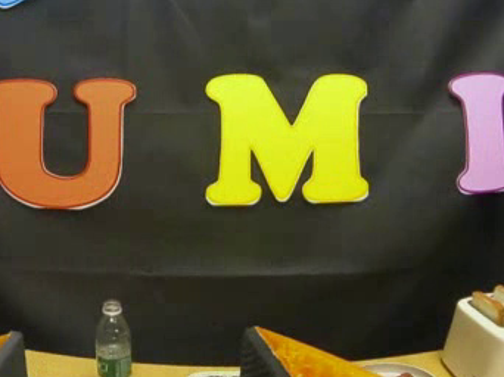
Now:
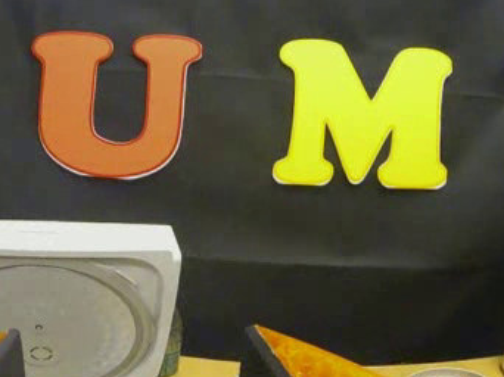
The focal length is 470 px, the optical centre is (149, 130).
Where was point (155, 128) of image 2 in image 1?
[98, 163]
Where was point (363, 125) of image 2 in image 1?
[286, 149]
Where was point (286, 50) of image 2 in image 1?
[212, 86]
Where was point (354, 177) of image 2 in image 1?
[281, 195]
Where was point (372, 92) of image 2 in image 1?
[292, 118]
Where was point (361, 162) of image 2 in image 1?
[286, 182]
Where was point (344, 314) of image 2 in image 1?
[285, 319]
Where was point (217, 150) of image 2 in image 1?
[155, 179]
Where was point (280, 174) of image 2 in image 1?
[213, 197]
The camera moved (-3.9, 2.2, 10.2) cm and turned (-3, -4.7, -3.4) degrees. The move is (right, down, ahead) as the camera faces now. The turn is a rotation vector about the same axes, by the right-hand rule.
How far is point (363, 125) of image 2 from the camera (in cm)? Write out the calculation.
In image 1: (286, 149)
Lens distortion: too large to triangulate
Depth by eye ≈ 77.3 cm
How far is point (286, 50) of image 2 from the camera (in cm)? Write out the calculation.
In image 1: (212, 86)
Lens distortion: too large to triangulate
Depth by eye ≈ 79.0 cm
